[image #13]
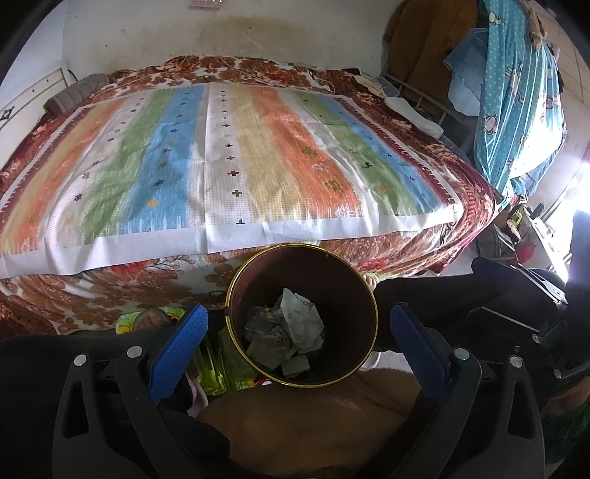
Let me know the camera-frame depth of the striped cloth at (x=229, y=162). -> The range from the camera to the striped cloth at (x=229, y=162) is 414 millimetres.
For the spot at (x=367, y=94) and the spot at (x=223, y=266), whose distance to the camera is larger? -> Between the spot at (x=367, y=94) and the spot at (x=223, y=266), the one lying at greater depth is the spot at (x=367, y=94).
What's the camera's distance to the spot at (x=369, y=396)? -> The distance from the camera to the spot at (x=369, y=396) comes out to 325 millimetres.
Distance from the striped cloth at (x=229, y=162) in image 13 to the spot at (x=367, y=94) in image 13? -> A string stretched from the spot at (x=367, y=94) in image 13 to the striped cloth at (x=229, y=162) in image 13 would measure 1111 millimetres.
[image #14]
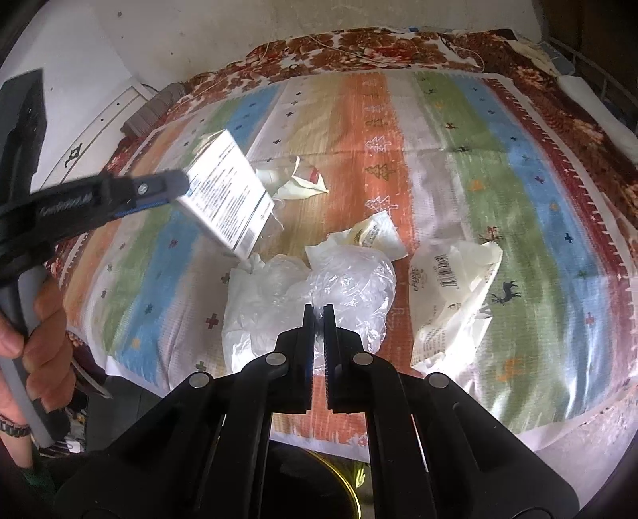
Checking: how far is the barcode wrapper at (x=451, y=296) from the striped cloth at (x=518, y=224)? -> The estimated distance from the striped cloth at (x=518, y=224) to the barcode wrapper at (x=451, y=296) is 174 millimetres.
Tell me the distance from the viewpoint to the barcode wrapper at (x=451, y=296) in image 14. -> Along the camera's viewing axis, the barcode wrapper at (x=451, y=296) in image 14 is 184 millimetres out.
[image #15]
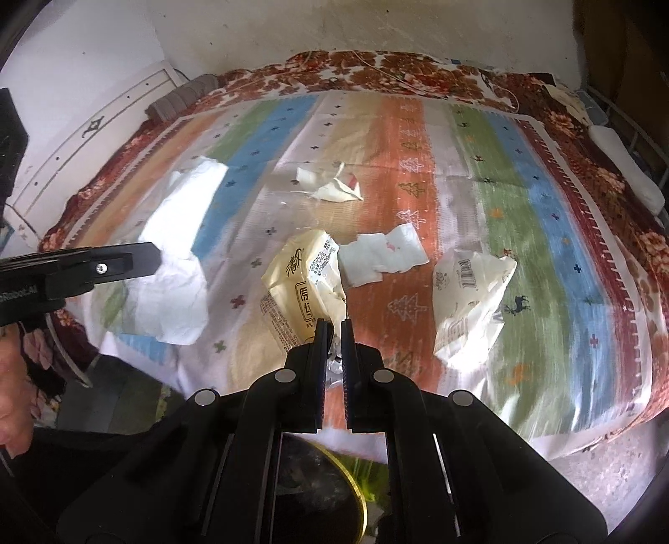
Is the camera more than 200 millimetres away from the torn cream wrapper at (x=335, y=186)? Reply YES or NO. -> YES.
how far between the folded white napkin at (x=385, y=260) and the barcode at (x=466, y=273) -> Measured point to point, the folded white napkin at (x=385, y=260) and the barcode at (x=466, y=273) are 98 millimetres apart.
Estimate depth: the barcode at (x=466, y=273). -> The distance between the lens and the barcode at (x=466, y=273) is 237 millimetres.
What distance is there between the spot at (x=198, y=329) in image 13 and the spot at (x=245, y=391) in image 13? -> Between the spot at (x=198, y=329) in image 13 and the spot at (x=245, y=391) in image 13, the distance is 302 millimetres.
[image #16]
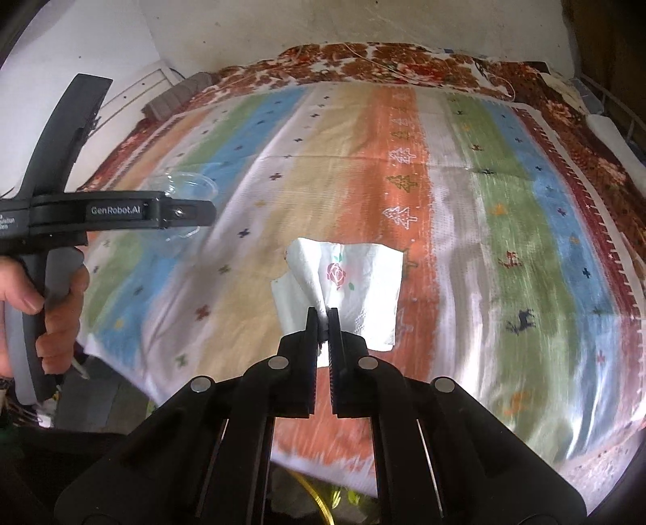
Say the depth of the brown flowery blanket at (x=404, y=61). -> From the look of it, the brown flowery blanket at (x=404, y=61) is 655 millimetres from the camera.
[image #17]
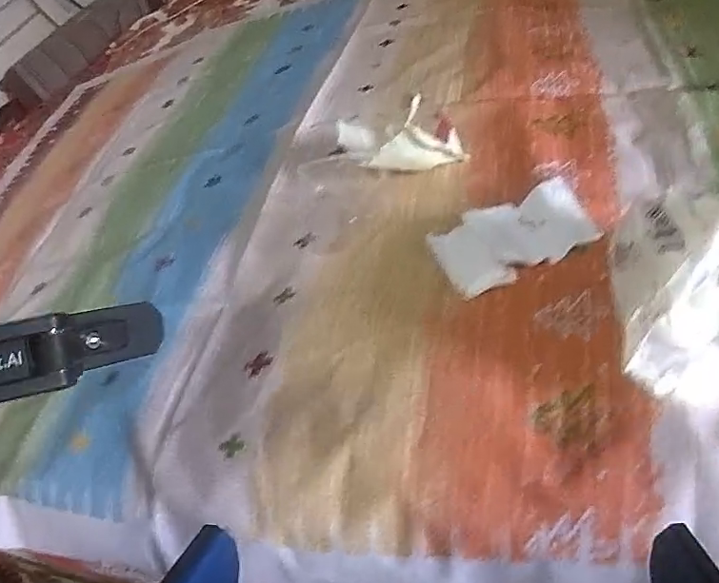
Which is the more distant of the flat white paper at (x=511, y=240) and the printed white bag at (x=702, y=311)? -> Comparing the flat white paper at (x=511, y=240) with the printed white bag at (x=702, y=311), the object at greater depth is the flat white paper.
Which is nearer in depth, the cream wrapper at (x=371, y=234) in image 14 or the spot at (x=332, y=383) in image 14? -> Of the two, the cream wrapper at (x=371, y=234) in image 14 and the spot at (x=332, y=383) in image 14, the one nearest the camera is the spot at (x=332, y=383) in image 14.
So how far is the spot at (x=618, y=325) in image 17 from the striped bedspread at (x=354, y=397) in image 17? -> The distance from the spot at (x=618, y=325) in image 17 to the striped bedspread at (x=354, y=397) in image 17 is 156 millimetres.
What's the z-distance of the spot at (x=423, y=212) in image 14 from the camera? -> The spot at (x=423, y=212) in image 14 lies at roughly 286 millimetres from the camera.
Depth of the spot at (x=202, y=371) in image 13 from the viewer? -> The spot at (x=202, y=371) in image 13 has a depth from the camera of 479 millimetres.
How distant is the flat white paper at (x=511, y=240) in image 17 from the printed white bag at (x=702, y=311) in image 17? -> The vector from the printed white bag at (x=702, y=311) in image 17 to the flat white paper at (x=511, y=240) in image 17 has a length of 141 millimetres.
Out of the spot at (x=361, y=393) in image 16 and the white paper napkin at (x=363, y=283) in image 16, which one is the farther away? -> For the spot at (x=361, y=393) in image 16 versus the white paper napkin at (x=363, y=283) in image 16, the deeper object is the white paper napkin at (x=363, y=283) in image 16.
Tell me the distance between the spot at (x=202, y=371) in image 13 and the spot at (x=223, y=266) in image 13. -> The 3D distance between the spot at (x=202, y=371) in image 13 and the spot at (x=223, y=266) in image 13 comes to 329 millimetres.
